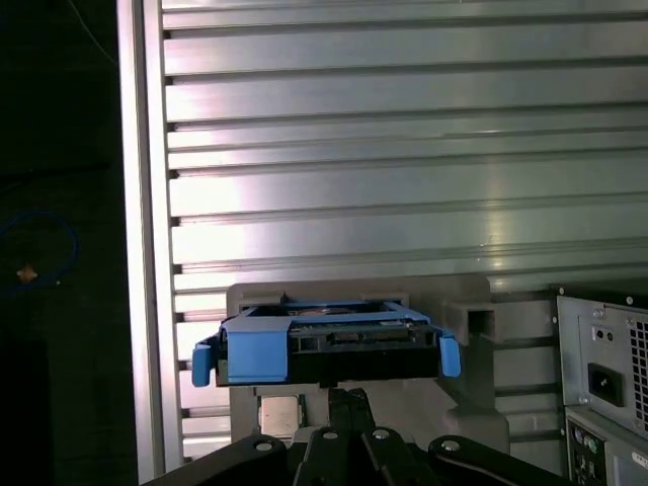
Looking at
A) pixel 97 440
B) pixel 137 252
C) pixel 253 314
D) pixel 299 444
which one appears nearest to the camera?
pixel 299 444

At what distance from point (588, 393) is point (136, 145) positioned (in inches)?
16.49

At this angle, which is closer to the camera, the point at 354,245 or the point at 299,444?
the point at 299,444

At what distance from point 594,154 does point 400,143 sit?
0.171 meters

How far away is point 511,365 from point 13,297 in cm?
129.4

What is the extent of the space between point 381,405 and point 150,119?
0.996ft

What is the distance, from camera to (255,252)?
33.3 centimetres

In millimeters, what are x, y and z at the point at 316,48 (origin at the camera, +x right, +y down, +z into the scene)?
(-7, -169, 337)

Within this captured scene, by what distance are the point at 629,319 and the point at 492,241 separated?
10.9cm

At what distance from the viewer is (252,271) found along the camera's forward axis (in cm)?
33.2

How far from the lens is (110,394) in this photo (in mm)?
1107

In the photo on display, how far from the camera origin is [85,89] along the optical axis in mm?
1129

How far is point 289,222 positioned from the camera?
1.094 feet

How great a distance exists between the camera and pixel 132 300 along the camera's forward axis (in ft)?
1.077

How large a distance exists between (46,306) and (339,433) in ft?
4.188

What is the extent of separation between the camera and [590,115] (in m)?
0.344

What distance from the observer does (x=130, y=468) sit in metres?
1.105

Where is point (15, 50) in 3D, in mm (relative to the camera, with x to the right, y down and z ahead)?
(-884, -566, 1137)

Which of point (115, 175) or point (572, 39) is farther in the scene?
point (115, 175)

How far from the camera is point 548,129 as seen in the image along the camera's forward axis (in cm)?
34.3

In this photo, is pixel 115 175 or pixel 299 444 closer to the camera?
pixel 299 444

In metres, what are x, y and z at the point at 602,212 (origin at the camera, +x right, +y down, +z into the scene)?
(0.241, -0.031, 0.342)

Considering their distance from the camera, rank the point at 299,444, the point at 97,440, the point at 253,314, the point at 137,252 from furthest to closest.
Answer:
the point at 97,440 > the point at 137,252 > the point at 253,314 > the point at 299,444
